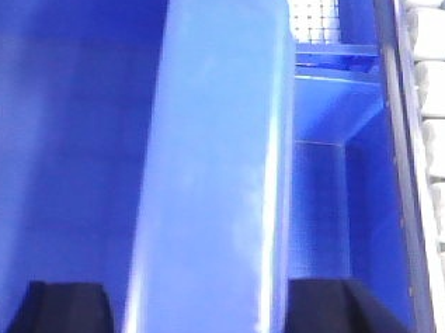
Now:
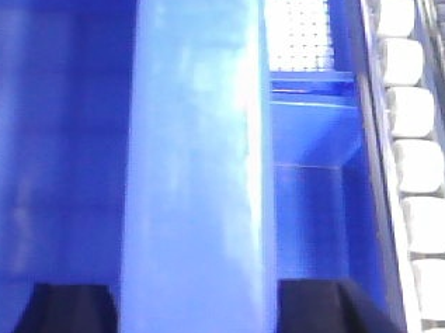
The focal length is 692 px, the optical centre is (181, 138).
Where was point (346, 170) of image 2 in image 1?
[349, 147]
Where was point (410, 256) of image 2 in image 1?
[439, 247]
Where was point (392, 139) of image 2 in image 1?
[421, 119]
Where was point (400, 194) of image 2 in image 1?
[429, 179]
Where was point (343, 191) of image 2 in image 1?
[346, 169]
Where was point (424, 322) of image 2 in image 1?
out of view
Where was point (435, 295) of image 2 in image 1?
out of view
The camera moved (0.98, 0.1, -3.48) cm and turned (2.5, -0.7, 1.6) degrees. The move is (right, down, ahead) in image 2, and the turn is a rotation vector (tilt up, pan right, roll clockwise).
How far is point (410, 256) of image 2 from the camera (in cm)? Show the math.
In image 1: (439, 247)
Lens distortion: small
Corrected for the turn = (439, 247) rotated by (-2.5, 0.7, -1.6) degrees = (454, 271)
Disparity in x = 454 - 410 = 44 px
Pixels from centre = 454 - 181 = 273 px
Depth = (focal length * move right - pixels from centre * move ahead) / disparity = (692 * 0.98 - 273 * (-3.48)) / 44 = (678.16 - (-950.04)) / 44 = 1628.2 / 44 = 37.0 cm
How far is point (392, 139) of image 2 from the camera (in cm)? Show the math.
In image 1: (421, 119)
Lens distortion: small
Corrected for the turn = (421, 119) rotated by (-2.5, 0.7, -1.6) degrees = (430, 142)
Disparity in x = 430 - 392 = 38 px
Pixels from centre = 430 - 181 = 249 px
Depth = (focal length * move right - pixels from centre * move ahead) / disparity = (692 * 0.98 - 249 * (-3.48)) / 38 = (678.16 - (-866.52)) / 38 = 1544.68 / 38 = 40.6 cm
